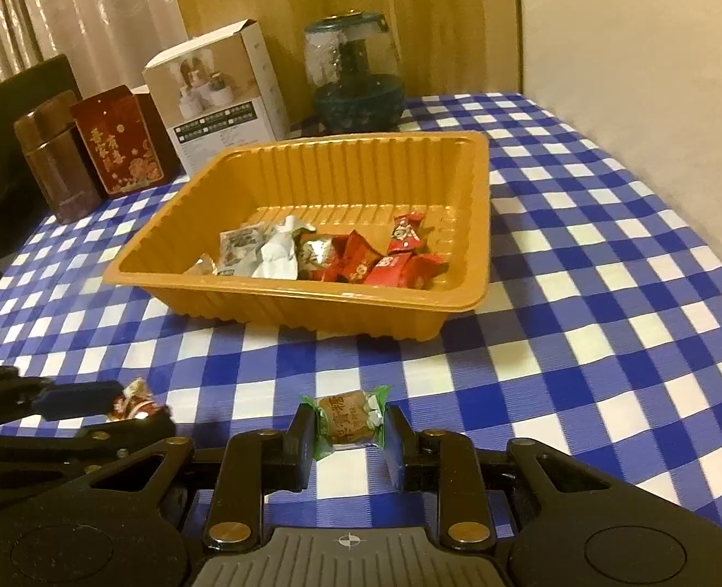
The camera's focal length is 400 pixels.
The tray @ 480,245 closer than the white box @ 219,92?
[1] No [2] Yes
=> [2]
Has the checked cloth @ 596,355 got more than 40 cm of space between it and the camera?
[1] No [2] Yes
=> [1]
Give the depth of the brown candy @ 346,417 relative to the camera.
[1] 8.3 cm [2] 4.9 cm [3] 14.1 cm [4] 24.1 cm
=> [3]
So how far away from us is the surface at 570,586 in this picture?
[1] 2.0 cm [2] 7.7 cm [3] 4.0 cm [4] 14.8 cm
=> [3]
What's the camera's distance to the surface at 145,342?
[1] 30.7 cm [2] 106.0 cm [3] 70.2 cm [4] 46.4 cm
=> [1]
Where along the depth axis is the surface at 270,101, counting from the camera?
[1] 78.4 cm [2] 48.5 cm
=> [2]
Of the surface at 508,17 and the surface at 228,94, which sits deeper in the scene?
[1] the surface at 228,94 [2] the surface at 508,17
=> [2]
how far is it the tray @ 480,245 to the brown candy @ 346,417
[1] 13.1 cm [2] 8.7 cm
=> [1]
